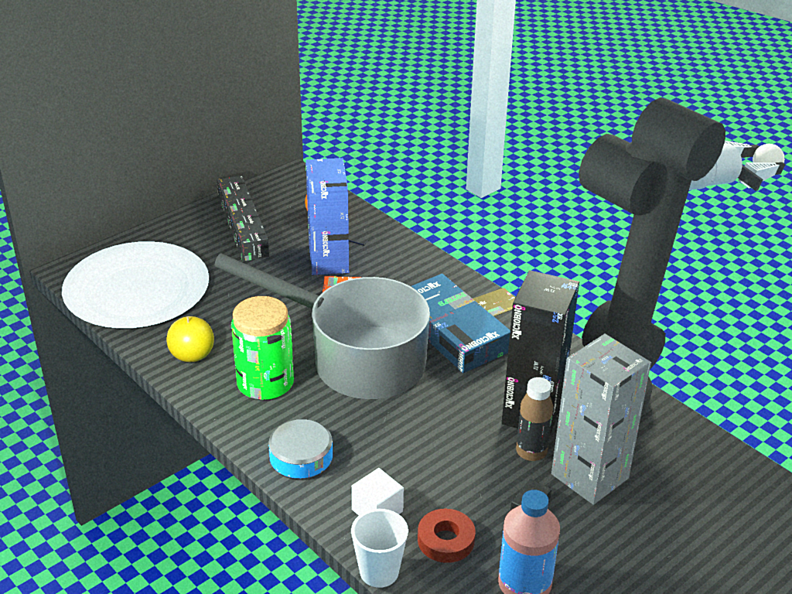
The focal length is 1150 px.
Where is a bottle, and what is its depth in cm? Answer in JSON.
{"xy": [535, 421], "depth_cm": 152.4}
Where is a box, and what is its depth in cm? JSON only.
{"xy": [243, 218], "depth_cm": 196.2}
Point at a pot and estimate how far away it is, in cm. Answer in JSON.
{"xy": [361, 326], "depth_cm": 178.6}
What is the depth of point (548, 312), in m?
1.481
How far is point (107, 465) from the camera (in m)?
2.240
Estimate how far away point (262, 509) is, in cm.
231.1
